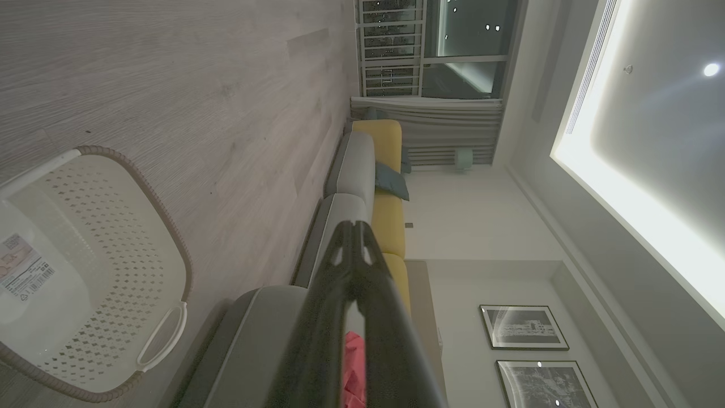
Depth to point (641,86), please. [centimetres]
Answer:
approx. 262.5 centimetres
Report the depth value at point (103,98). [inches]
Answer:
approx. 18.9 inches
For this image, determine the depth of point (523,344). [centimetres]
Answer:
approx. 242.9 centimetres
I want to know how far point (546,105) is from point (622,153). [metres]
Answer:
approx. 1.297 metres
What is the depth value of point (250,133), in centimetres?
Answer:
approx. 104.3 centimetres
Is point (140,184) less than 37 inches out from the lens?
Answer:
yep
